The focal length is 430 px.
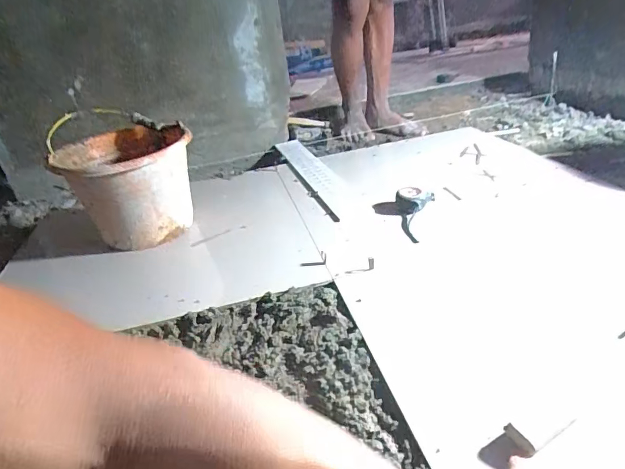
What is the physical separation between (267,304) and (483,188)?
0.54 metres

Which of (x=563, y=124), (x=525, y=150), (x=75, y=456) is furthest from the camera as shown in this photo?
(x=563, y=124)

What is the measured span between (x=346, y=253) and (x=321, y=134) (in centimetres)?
88.3

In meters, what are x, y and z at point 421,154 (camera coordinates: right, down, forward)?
(0.273, -0.202, 1.084)

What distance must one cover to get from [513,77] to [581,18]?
334 millimetres

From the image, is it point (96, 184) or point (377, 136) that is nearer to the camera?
point (96, 184)

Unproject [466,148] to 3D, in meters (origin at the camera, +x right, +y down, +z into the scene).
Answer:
(0.378, -0.212, 1.062)

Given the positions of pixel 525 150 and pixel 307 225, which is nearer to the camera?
pixel 307 225

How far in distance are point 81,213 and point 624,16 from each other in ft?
4.38

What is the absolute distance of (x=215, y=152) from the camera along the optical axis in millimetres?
1345

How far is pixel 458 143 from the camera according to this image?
108.2 centimetres

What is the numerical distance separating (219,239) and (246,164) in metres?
0.47

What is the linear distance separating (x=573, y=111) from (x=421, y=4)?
0.98m

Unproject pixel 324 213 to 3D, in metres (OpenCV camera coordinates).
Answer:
(0.025, -0.045, 0.903)

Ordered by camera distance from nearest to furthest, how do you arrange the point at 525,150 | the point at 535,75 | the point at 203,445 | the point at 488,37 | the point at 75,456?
the point at 75,456 → the point at 203,445 → the point at 525,150 → the point at 535,75 → the point at 488,37

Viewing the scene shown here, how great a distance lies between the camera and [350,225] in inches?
32.64

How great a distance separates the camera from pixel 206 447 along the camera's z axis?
18.2 cm

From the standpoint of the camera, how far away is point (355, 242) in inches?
30.62

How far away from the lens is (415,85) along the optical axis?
1.70 metres

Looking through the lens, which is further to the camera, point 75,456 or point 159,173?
point 159,173

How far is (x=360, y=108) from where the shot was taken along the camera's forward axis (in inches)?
58.07

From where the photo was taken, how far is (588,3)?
1149 mm

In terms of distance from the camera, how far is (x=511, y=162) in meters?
1.01
